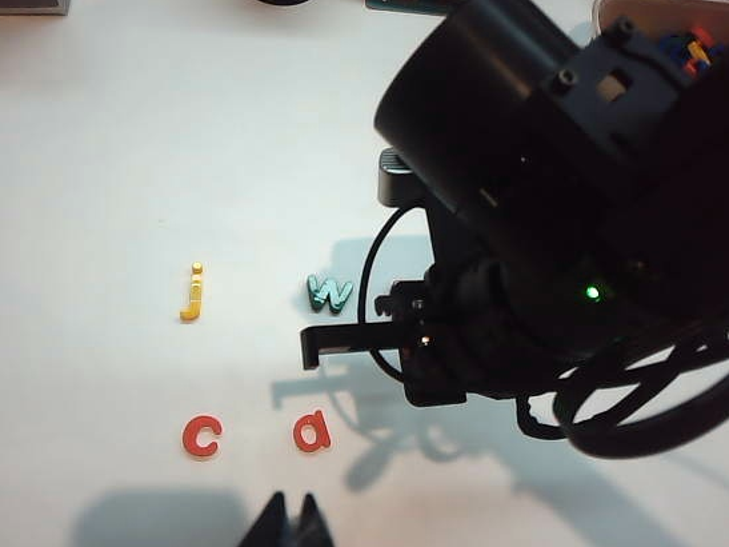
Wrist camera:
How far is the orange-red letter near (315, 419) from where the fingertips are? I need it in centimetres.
29.3 cm
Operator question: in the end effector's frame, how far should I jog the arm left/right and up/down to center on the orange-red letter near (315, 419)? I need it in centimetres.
1.6 cm left and 18.7 cm down
